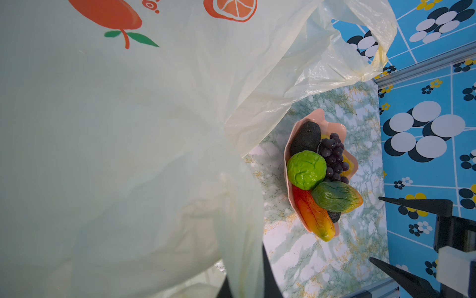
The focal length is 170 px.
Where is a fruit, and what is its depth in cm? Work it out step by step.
Position in the image: (306, 170)
Opposite edges: (295, 185), (317, 153)
Apparent span = √((317 - 295)² + (185 - 153)²) = 39 px
Real span ≈ 6.7 cm
Distance from the camera = focal length × real span / apparent span = 170 × 6.7 / 39 = 29.2 cm
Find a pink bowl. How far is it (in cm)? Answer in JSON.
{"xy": [332, 125], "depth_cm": 41.2}
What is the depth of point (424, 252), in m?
0.56
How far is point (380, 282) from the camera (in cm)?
54.0
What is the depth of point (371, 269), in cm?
52.2
